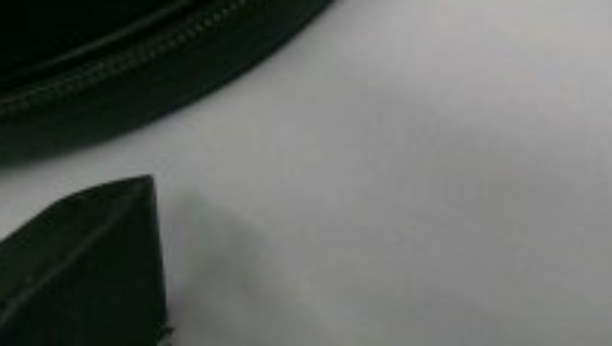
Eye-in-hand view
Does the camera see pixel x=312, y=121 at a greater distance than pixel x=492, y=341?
Yes
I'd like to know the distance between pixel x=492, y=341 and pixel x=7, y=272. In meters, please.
0.088 metres
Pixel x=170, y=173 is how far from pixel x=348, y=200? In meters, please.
Around 0.039 metres.
